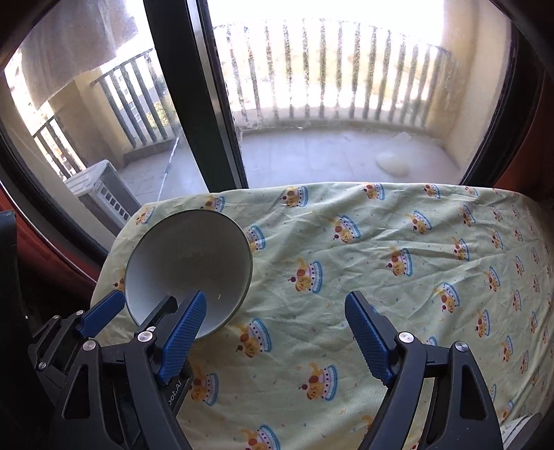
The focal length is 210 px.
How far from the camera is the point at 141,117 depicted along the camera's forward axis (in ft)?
5.09

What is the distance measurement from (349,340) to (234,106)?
0.44 m

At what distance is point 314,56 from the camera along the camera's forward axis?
280 mm

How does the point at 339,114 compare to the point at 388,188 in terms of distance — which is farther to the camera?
the point at 339,114

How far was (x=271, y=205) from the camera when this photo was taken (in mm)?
282

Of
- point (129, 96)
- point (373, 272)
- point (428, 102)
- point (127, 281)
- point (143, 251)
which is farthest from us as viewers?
point (129, 96)

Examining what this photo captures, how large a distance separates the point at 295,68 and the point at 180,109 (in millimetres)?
224

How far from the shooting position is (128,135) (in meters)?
1.69

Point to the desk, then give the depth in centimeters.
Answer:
[381, 242], 24.1 centimeters

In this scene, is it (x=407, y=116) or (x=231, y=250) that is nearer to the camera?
(x=231, y=250)

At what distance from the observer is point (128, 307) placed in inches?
5.88

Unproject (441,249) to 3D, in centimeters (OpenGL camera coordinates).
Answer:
(22.6, -1.6, -22.6)

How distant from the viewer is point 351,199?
275mm

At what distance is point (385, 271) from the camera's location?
22.1 centimetres

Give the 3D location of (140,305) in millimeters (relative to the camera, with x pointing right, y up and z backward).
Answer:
(-123, -62, -159)

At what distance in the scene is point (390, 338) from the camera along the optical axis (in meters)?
0.07

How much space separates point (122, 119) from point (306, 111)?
2192 millimetres

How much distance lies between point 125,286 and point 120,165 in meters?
2.31
